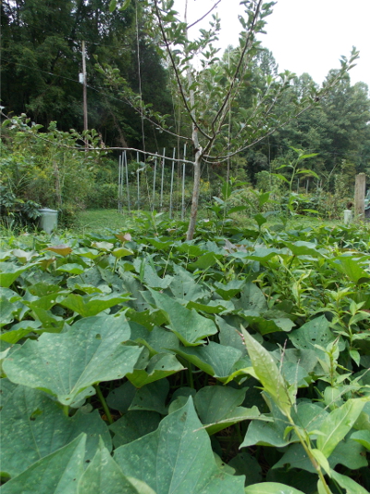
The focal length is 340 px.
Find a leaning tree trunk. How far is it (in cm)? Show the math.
Position in the image: (195, 190)
Opposite edges: (191, 239), (195, 129)
Size in pixels = √((195 - 191)² + (239 - 129)²) = 110 px
True size ≈ 122.6 cm
Depth = focal length · true size / size in pixels = 340 · 122.6 / 110 = 378.9 cm
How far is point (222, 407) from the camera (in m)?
2.172
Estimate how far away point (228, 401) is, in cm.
217.6
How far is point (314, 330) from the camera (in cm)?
245.6
